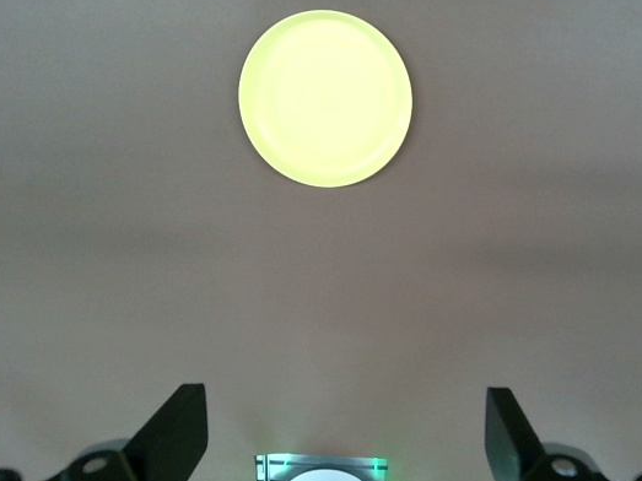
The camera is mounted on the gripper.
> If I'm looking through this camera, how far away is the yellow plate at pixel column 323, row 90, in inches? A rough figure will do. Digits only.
20
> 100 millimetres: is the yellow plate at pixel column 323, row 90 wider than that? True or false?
true
